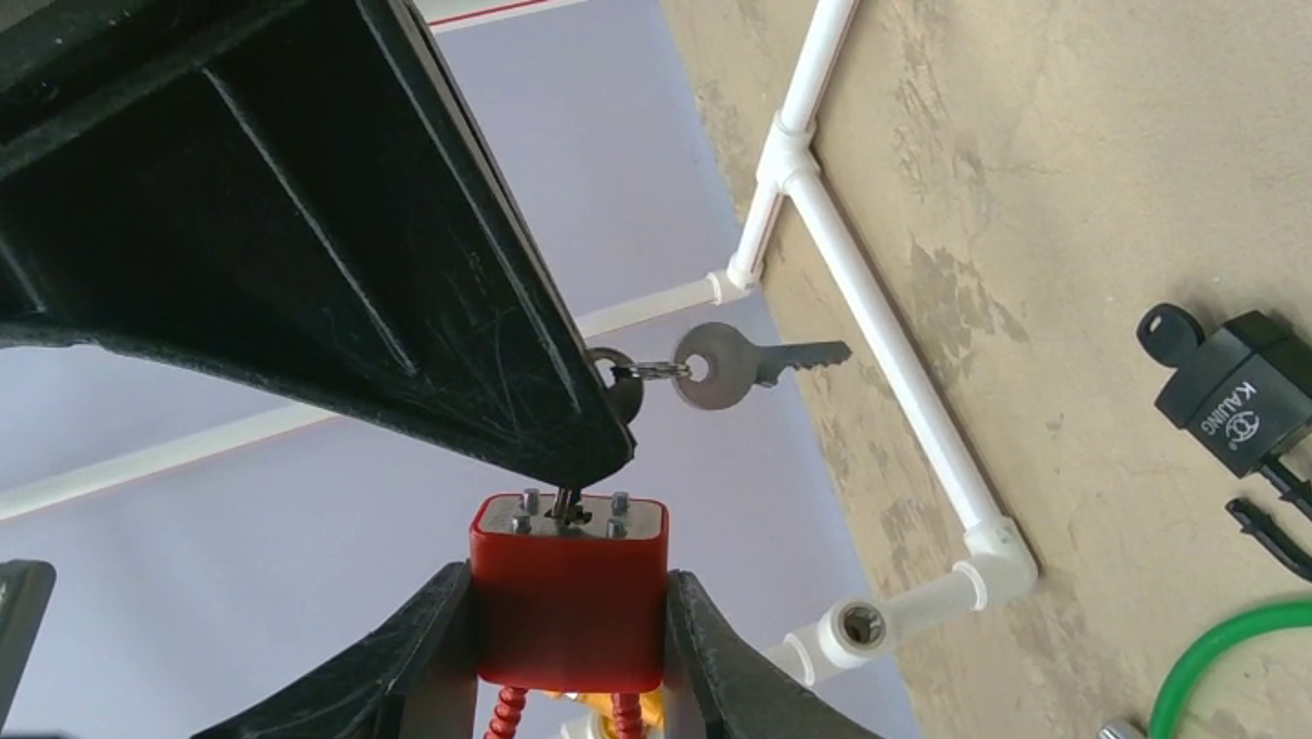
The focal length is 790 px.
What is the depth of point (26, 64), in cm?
8.8
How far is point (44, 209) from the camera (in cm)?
10.5
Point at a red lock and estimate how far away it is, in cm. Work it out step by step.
Position in the image: (567, 580)
Edges: (565, 690), (569, 525)
Span in pixels = sqrt((569 - 565)^2 + (690 - 525)^2) = 165 px
Physical span: about 2.8 cm
Distance = focal length * physical span / span in pixels = 790 * 2.8 / 165 = 13.4 cm
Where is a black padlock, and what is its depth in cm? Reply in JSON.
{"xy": [1250, 392], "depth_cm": 31.2}
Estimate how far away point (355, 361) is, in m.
0.119
